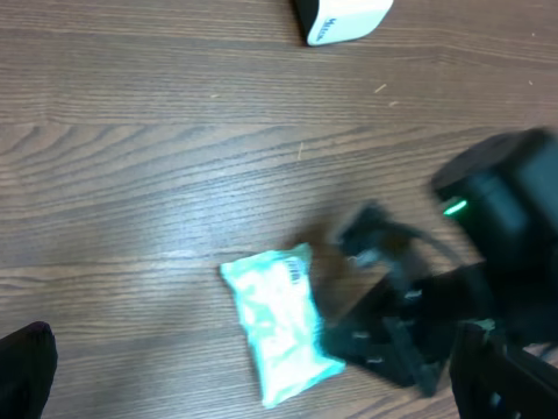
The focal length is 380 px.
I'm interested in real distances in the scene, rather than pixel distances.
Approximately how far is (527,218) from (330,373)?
0.777ft

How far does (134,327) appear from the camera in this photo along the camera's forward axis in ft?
1.041

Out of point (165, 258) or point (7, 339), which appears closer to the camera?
point (7, 339)

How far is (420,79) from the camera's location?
0.460 meters

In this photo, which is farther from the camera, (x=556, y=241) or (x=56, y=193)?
(x=56, y=193)

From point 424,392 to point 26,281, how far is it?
1.034 ft

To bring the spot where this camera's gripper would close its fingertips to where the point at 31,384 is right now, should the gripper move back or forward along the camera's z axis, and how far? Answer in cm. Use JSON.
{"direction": "back", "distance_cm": 1.7}

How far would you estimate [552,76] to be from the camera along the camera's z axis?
537 mm

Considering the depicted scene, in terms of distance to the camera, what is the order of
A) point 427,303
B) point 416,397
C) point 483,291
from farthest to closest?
point 416,397 → point 427,303 → point 483,291

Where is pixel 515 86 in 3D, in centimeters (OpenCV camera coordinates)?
(30.4, -15.8, 51.1)

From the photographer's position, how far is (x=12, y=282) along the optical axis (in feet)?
0.951

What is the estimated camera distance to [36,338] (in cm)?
7.9

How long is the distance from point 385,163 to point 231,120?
0.578 feet

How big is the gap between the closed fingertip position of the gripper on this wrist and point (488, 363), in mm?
53

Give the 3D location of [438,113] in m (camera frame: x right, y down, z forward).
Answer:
(0.187, -0.113, 0.463)

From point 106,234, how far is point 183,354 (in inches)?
4.96

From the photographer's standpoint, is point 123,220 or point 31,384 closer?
point 31,384

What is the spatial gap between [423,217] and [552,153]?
0.787 feet

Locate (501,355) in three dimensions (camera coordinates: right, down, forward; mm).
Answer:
(43, 28, 76)

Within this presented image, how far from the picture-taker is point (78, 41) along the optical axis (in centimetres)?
33.4

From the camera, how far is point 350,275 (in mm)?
395

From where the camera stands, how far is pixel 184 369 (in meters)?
0.327

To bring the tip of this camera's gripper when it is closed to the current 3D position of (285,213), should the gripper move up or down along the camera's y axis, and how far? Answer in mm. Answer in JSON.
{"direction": "up", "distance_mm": 30}

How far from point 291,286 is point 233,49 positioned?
24.5 cm

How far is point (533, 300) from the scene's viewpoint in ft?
0.722

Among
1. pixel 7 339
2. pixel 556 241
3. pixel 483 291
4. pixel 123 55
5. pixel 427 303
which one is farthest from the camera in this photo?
pixel 123 55

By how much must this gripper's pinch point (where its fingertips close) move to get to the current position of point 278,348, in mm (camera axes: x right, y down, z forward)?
(8, 92, 249)
